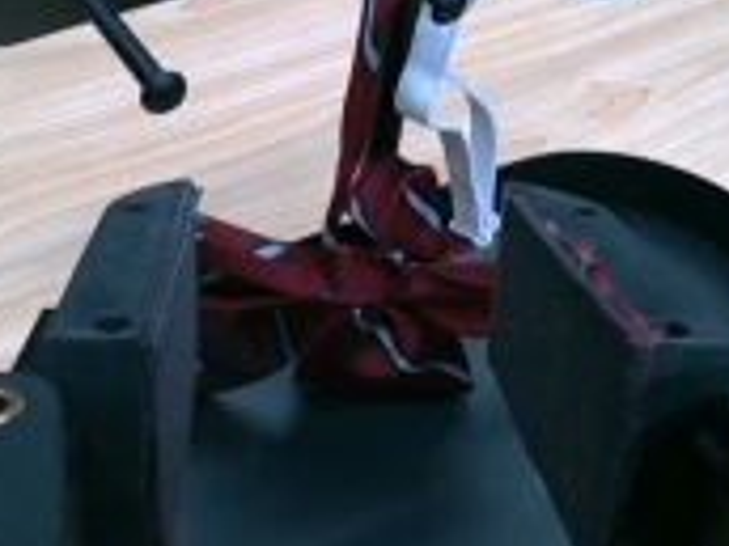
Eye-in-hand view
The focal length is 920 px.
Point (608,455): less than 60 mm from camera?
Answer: No.
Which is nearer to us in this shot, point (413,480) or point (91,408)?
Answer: Point (91,408).
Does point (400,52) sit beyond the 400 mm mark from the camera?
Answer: No.
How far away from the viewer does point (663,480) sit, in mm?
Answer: 80 mm.
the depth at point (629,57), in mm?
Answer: 475 mm.
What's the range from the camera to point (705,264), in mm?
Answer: 392 mm.
